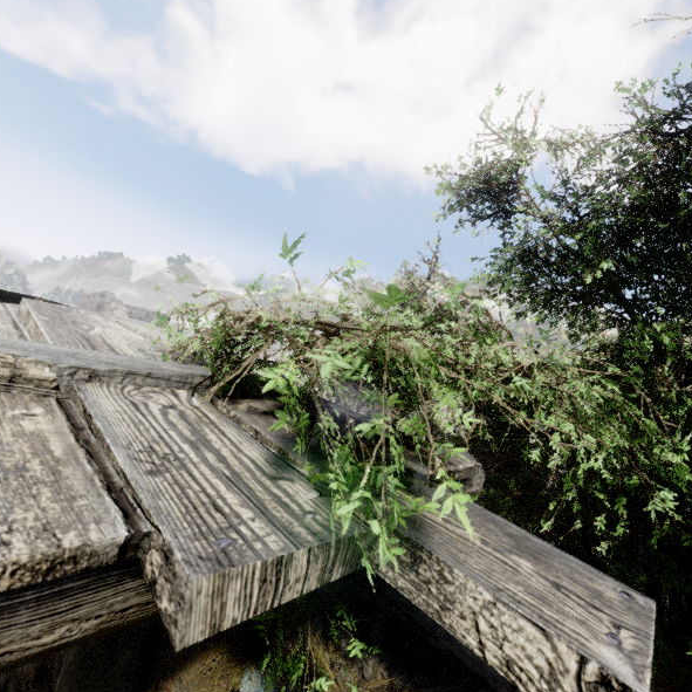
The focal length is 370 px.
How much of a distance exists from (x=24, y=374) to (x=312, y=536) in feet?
4.50

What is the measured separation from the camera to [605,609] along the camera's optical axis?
3.20ft

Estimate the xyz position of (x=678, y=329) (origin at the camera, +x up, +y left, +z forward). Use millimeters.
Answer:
(180, -3684, 4035)

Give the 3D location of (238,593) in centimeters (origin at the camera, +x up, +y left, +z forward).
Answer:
(-53, 23, 82)

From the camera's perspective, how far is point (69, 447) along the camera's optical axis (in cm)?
119

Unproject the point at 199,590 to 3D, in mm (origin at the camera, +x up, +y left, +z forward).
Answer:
(-481, 287, 753)

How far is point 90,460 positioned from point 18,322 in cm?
313

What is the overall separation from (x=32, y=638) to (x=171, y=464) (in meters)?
0.45

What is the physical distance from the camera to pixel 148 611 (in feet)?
3.19

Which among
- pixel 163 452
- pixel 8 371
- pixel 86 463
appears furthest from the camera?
pixel 8 371

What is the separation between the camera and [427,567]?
3.37 ft

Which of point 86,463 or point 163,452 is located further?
point 163,452

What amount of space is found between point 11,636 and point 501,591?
42.0 inches

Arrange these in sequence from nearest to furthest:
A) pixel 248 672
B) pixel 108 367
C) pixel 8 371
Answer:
pixel 8 371
pixel 108 367
pixel 248 672

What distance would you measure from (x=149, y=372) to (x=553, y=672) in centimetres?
186

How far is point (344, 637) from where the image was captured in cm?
184

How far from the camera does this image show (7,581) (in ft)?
2.31

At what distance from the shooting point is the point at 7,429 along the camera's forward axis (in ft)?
4.00

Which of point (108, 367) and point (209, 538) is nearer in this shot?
point (209, 538)

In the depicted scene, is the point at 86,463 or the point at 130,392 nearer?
the point at 86,463

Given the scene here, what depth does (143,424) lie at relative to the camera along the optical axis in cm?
139

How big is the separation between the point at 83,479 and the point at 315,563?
2.14 feet

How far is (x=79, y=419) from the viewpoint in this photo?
143 centimetres
